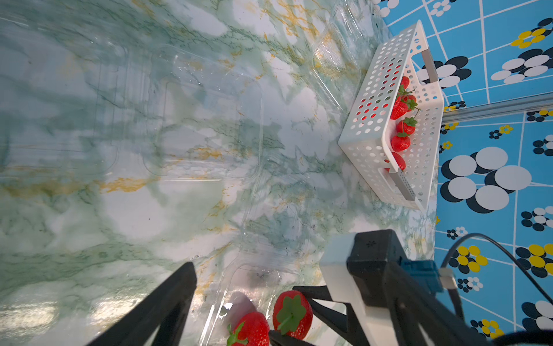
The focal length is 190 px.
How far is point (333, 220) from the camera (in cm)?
32.3
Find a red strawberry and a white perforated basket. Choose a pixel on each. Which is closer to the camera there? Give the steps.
Red strawberry: pixel (292, 312), depth ≈ 17.9 cm
White perforated basket: pixel (400, 188), depth ≈ 31.4 cm
Depths: 17.9 < 31.4
Closer: red strawberry
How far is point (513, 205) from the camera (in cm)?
60.6
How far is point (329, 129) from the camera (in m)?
0.322
